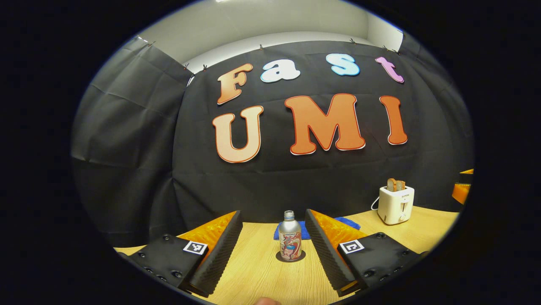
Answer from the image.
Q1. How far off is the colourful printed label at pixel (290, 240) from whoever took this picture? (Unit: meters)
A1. About 0.295 m

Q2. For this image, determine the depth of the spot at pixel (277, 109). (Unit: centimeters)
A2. About 63.9 cm

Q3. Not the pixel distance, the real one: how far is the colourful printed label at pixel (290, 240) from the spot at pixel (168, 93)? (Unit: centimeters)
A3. About 118.9 cm

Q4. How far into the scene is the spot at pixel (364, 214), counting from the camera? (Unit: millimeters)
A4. About 505 mm

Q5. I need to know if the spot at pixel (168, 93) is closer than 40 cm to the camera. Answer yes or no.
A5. No

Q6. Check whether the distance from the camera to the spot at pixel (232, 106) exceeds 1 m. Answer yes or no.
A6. No

